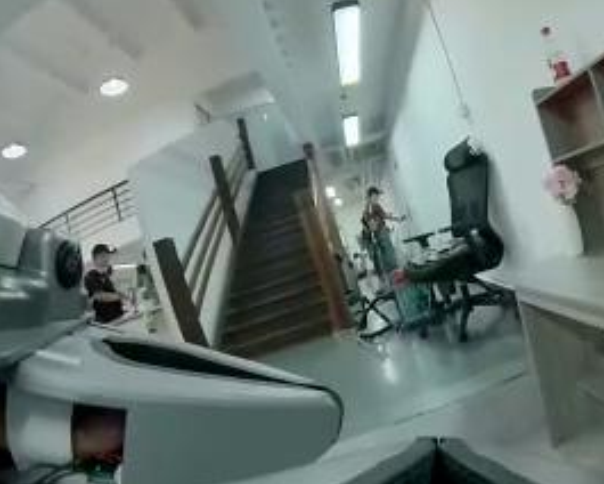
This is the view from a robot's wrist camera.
1. Less than 700 cm from the camera: is that where the surface at (x=379, y=87) is? Reply YES or NO.
YES
2. How far does the surface at (x=290, y=277) lie from the point of view of this shot? I need it in centimetres. No need to be exact. Tell me briefly.
374 cm.
3. Camera distance of the surface at (x=404, y=206)? I need it in centimetres. No need to be exact. Tell me briefly.
420 cm.
